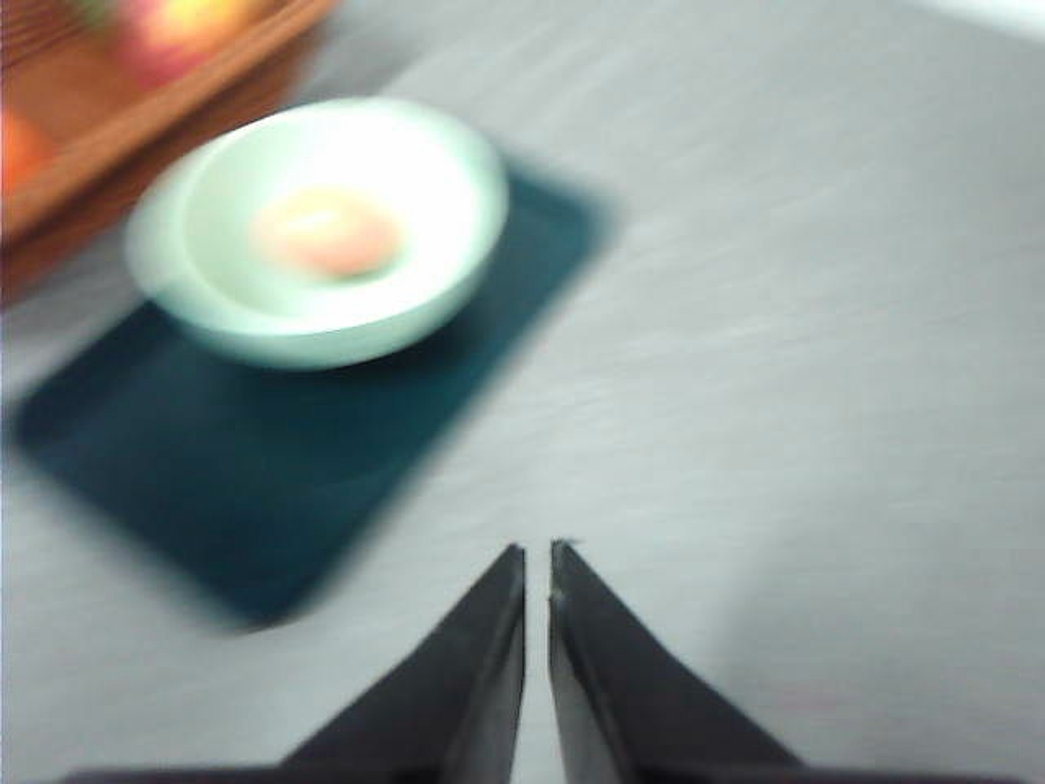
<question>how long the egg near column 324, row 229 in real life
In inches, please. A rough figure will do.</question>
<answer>About 3 in.</answer>
